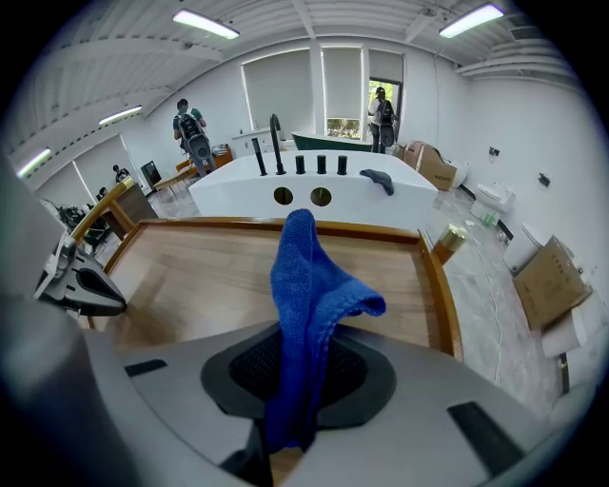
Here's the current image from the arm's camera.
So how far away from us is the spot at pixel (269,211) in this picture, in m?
About 0.840 metres from the camera.
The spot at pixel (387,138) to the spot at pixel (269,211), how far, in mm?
Best guess: 3168 millimetres.
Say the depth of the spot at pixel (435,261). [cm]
About 11.9 centimetres from the camera.
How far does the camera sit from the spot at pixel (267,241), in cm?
Maybe 18.3 centimetres.
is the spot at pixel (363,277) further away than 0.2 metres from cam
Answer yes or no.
no
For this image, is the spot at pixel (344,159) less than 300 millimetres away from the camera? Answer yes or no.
no
